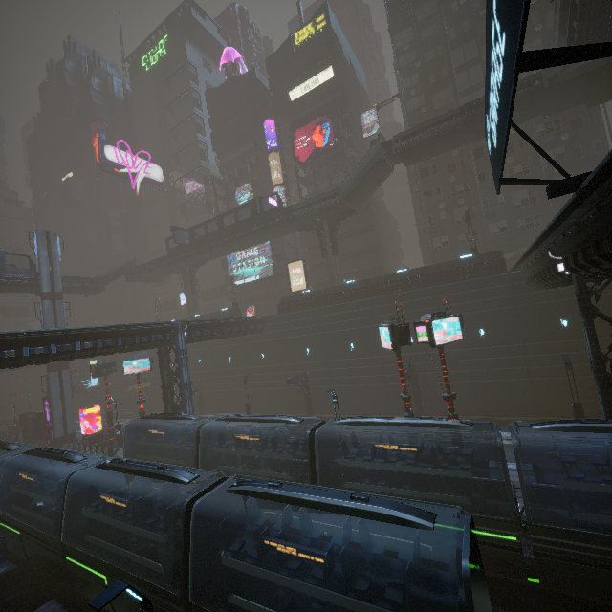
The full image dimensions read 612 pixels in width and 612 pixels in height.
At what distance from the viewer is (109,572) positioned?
38.2ft

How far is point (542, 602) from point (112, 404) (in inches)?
2510

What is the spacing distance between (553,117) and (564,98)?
6.37 m

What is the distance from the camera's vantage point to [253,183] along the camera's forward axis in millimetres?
52375

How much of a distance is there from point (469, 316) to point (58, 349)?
31.1m

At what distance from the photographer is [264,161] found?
56.1 m

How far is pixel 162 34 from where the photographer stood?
71312mm

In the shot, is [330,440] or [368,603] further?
[330,440]

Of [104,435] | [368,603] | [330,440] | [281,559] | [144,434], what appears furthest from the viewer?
[104,435]

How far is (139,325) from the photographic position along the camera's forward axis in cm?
2541

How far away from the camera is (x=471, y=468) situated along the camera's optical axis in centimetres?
1187

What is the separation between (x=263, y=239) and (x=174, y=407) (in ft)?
83.2

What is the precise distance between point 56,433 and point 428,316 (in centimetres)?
4472

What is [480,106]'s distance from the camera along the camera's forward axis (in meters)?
27.0

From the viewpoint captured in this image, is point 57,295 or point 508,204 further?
point 57,295

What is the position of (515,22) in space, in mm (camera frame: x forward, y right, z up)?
(3736, 2563, 3462)

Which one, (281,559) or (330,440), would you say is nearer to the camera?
(281,559)

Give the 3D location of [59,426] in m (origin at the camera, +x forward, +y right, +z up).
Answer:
(37.50, -30.18, -14.71)

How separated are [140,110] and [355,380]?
281 ft

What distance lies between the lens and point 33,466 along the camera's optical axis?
19.1 m

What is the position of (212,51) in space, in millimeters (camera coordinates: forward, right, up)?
(73875, -22509, 61524)

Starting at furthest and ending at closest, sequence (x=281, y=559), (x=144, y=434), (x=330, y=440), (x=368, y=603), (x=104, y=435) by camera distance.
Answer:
(x=104, y=435) > (x=144, y=434) > (x=330, y=440) > (x=281, y=559) > (x=368, y=603)

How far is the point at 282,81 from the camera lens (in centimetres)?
4947
